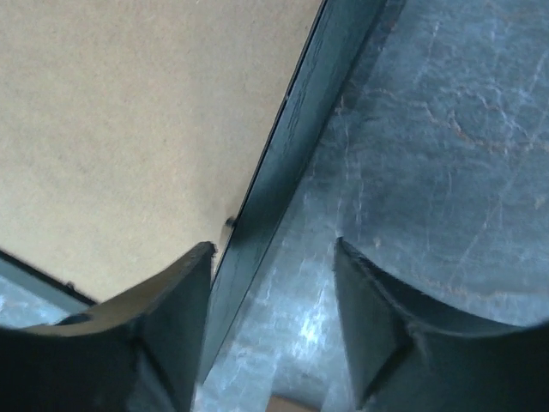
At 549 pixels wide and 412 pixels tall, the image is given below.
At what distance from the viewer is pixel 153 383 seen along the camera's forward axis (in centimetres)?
7.8

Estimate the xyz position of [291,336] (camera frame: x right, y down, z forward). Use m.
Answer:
(0.009, 0.066, 0.188)

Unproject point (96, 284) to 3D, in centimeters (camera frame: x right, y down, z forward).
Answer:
(-9.5, 4.2, 19.8)

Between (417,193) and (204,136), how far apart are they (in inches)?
3.24

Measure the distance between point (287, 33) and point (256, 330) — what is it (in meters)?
0.143

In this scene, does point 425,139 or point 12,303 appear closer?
point 425,139

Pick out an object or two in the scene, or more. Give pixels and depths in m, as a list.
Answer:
- board [87,129]: 0.153 m

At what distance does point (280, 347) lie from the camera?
19.3 cm

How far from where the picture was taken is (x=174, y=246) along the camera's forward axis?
0.169 meters

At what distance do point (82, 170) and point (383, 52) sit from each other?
0.132 metres

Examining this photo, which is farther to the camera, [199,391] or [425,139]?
[199,391]

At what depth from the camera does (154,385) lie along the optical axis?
3.08 inches

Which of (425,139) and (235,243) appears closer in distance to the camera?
(425,139)

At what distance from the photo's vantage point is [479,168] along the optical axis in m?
0.127

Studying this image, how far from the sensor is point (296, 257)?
165 millimetres

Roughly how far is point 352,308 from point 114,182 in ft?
0.371

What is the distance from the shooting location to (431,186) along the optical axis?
0.134 m

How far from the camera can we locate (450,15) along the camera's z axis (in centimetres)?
11.0
